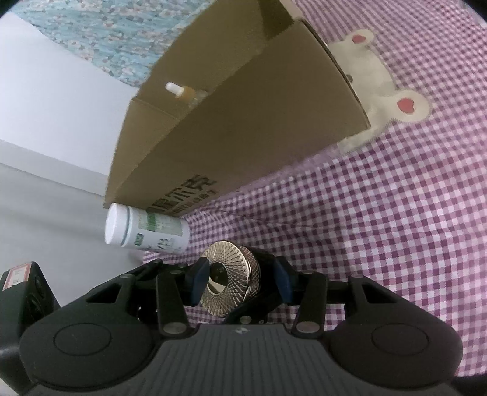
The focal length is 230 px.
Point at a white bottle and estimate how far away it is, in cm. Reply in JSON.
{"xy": [145, 228], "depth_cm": 24.4}
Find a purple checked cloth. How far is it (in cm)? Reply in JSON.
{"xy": [380, 213], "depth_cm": 13.6}
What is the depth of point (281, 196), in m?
0.202
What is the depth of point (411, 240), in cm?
11.6
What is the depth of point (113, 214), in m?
0.230
